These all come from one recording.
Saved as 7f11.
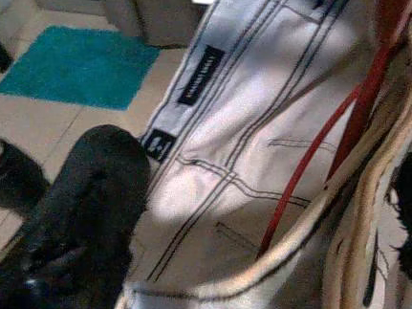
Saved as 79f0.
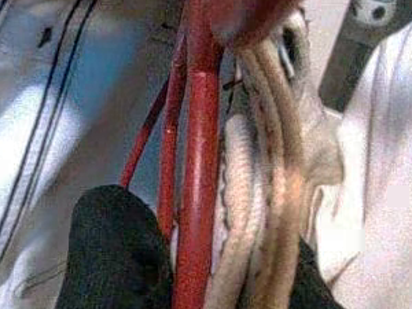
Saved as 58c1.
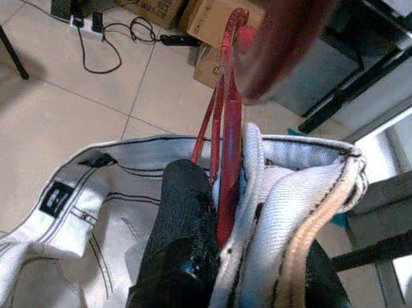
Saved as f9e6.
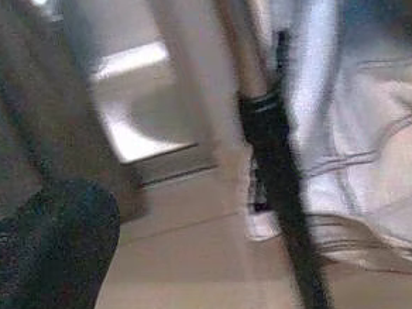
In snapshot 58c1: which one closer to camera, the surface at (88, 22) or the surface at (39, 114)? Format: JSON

{"answer": "surface at (39, 114)"}

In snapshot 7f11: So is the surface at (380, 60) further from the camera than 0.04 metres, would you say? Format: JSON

{"answer": true}

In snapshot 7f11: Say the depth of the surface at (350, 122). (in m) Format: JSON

{"answer_m": 0.092}

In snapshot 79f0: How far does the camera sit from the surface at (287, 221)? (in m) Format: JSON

{"answer_m": 0.063}

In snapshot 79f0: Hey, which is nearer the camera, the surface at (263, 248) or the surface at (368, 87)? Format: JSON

{"answer": "surface at (263, 248)"}

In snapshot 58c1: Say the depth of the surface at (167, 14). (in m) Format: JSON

{"answer_m": 1.389}

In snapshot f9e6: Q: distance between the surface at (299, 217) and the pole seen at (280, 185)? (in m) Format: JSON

{"answer_m": 0.026}

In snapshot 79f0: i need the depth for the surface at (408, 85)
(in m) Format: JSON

{"answer_m": 0.289}

